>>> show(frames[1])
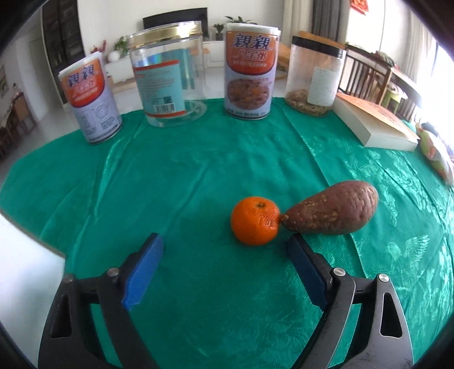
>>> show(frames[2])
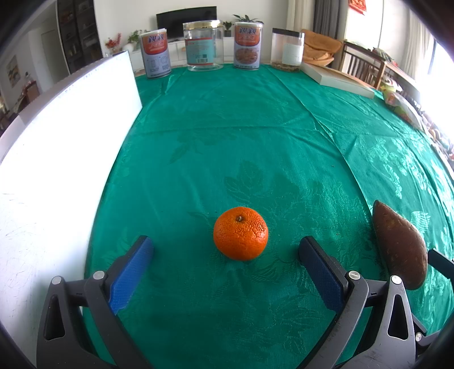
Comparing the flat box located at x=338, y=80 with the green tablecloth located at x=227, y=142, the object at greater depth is the flat box.
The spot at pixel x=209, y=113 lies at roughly 21.3 cm from the camera.
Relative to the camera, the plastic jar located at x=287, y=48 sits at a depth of 31.0 cm.
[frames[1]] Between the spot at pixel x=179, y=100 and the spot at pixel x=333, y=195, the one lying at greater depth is the spot at pixel x=179, y=100.
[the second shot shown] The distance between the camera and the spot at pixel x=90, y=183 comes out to 12.0 cm.
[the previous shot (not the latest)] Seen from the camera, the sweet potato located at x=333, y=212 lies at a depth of 9.6 cm.
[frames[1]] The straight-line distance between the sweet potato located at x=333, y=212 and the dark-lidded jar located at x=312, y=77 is 20.4 cm.
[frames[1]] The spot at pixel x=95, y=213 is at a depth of 13.1 cm.
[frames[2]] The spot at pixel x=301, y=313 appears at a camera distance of 8.4 cm.
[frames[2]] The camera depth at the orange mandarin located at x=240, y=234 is 9.3 cm.
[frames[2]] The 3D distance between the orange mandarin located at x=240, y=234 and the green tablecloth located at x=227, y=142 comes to 11.0 cm.
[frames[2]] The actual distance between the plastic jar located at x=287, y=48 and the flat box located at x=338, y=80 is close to 14.7 cm.
